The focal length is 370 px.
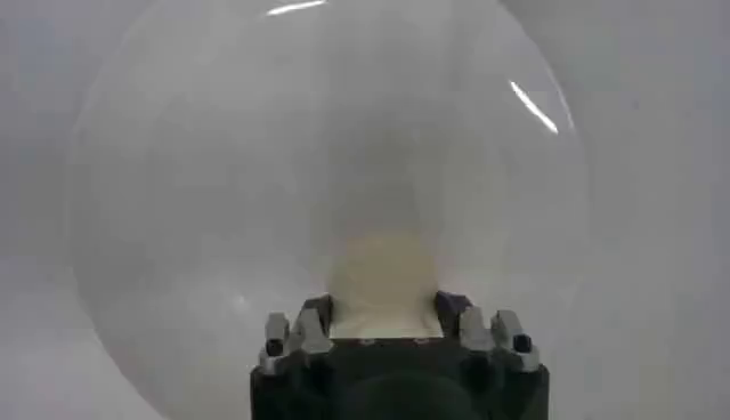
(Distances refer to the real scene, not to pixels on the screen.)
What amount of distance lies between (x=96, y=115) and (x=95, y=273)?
0.278 ft

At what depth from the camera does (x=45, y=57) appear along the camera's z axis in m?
0.202

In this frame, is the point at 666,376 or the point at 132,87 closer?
the point at 132,87

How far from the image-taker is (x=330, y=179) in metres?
0.232

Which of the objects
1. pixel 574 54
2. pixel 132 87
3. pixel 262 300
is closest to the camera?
pixel 132 87

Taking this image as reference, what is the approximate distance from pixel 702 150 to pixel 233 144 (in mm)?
348

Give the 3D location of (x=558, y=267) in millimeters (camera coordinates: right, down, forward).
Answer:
(135, 37, 263)

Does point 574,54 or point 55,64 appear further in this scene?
point 574,54

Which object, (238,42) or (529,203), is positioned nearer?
(238,42)

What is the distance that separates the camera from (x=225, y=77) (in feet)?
0.696

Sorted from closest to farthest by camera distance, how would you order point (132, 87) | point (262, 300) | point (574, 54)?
1. point (132, 87)
2. point (262, 300)
3. point (574, 54)

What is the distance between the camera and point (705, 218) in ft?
0.956

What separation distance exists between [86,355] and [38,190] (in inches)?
3.85

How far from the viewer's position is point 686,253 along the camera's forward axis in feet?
0.950

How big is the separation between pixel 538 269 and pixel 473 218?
0.202 ft

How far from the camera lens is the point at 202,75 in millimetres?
209

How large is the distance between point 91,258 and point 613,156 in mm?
346

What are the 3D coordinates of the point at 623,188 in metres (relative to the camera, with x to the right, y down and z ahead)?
(0.191, -0.020, 0.275)

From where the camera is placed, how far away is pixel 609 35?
0.266 m

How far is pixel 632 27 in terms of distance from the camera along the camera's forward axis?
0.270 meters

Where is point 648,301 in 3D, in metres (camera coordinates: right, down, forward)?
(0.218, 0.067, 0.285)

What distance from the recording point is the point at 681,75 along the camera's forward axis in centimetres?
28.0

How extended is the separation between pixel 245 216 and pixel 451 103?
0.148 meters
